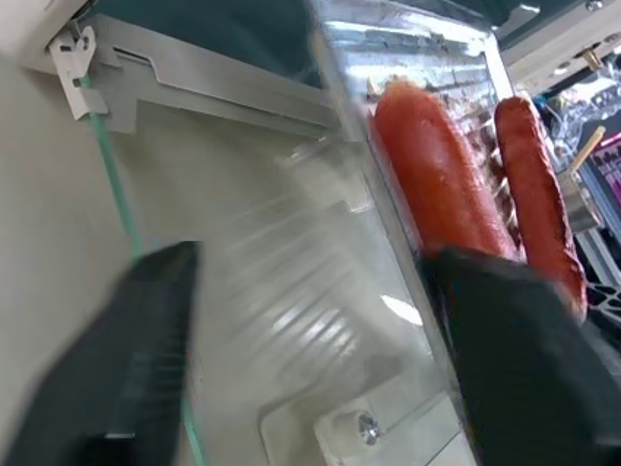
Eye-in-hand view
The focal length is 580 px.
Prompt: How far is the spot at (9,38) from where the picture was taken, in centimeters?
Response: approximately 14.7 cm

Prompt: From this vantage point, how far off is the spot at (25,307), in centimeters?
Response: approximately 13.8 cm

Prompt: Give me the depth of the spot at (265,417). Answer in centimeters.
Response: approximately 18.9 cm

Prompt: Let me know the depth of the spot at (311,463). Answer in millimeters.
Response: approximately 197 mm

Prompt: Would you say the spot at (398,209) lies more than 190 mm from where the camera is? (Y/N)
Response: N

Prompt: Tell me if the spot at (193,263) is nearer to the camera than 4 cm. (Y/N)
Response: N

